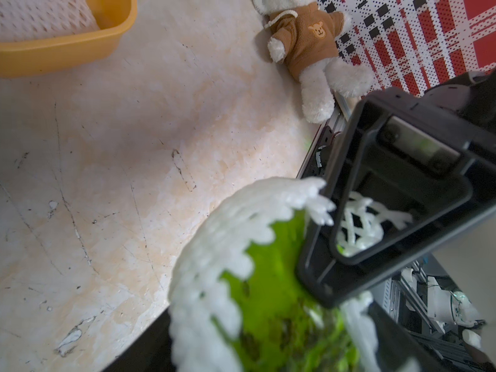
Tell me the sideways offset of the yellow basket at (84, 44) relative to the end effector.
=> 17.4 centimetres to the left
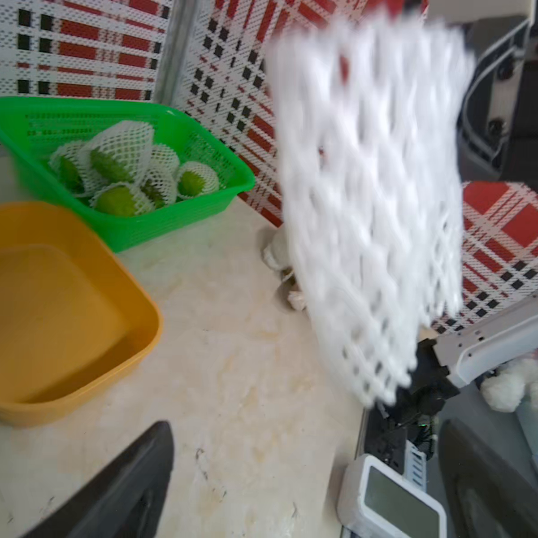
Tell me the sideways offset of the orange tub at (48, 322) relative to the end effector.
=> 30.0 centimetres to the left
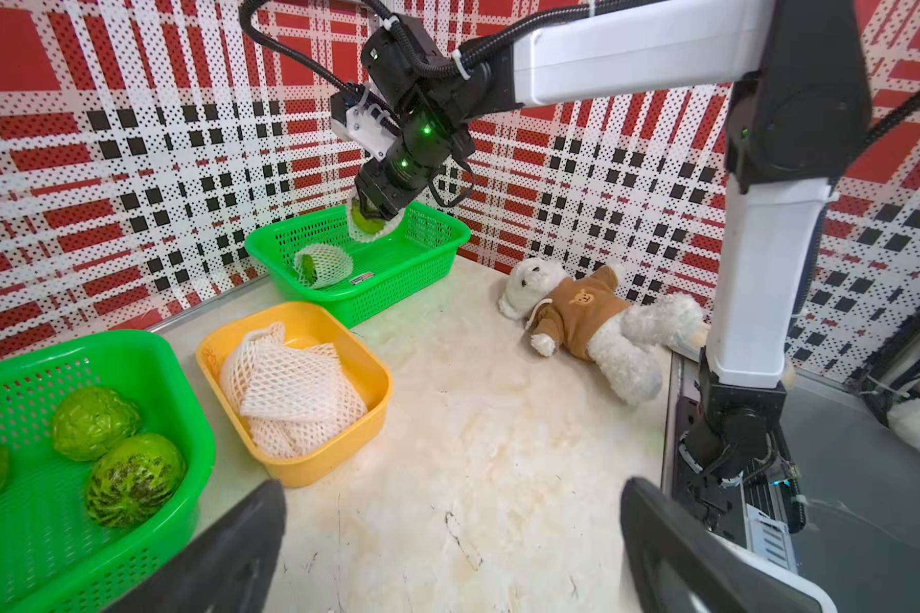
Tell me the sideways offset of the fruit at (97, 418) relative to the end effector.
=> 35.8 centimetres to the left
